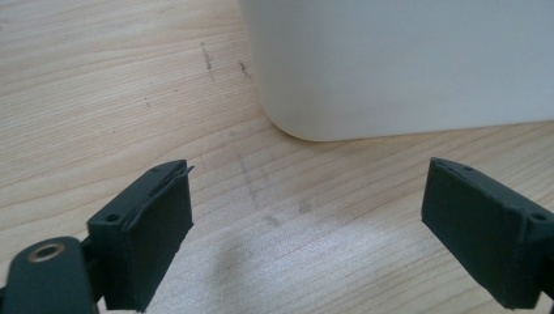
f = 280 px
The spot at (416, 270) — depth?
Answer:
116 mm
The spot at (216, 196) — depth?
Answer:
137 mm
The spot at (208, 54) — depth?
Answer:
193 mm
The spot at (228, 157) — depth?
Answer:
148 mm
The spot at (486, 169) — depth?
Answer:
137 mm
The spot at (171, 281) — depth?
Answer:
117 mm
